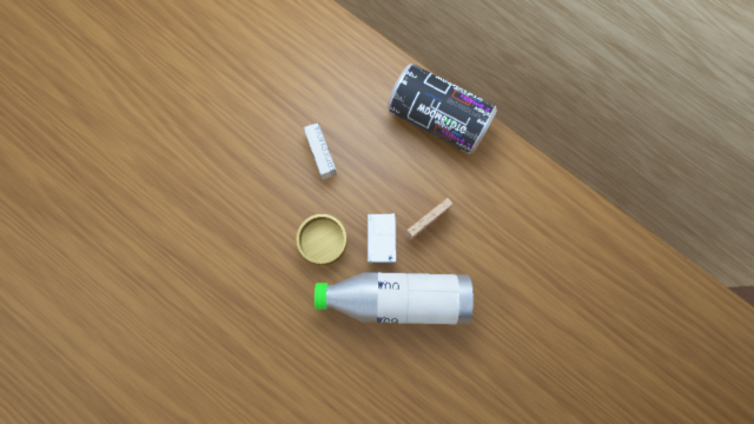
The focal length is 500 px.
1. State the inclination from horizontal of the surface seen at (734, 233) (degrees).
90
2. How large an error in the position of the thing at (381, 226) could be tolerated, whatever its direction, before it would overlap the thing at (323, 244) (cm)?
3
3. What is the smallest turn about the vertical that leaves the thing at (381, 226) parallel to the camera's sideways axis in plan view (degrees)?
89
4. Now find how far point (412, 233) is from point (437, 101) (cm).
16
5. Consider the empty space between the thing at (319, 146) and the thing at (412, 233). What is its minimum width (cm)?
12
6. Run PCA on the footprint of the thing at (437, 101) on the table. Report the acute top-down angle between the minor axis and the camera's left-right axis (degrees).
65
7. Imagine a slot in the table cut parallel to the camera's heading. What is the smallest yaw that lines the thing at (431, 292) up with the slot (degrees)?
87
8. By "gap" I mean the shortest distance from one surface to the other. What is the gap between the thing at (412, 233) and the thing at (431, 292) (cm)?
4
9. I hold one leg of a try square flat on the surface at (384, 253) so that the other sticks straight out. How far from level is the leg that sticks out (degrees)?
90
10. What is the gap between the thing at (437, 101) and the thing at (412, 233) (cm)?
6
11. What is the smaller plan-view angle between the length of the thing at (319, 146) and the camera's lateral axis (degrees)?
69
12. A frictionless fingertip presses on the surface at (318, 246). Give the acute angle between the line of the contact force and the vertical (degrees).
0
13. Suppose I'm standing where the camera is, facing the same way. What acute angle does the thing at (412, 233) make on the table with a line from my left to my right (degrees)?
39
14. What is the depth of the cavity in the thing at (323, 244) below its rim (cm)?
2
